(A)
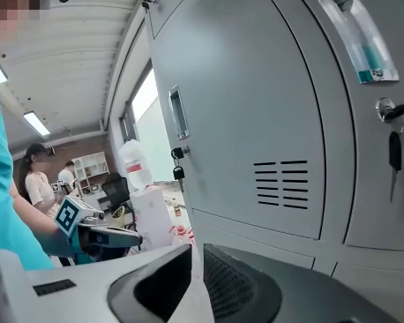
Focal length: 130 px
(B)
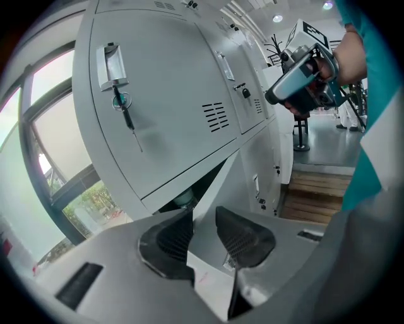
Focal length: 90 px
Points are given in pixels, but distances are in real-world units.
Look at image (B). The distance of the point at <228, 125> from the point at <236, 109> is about 2.7 inches.
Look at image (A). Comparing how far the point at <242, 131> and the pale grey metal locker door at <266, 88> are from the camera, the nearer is the pale grey metal locker door at <266, 88>.
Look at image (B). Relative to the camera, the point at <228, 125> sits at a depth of 9.1 inches.
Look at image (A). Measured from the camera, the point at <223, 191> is 9.0 inches away.
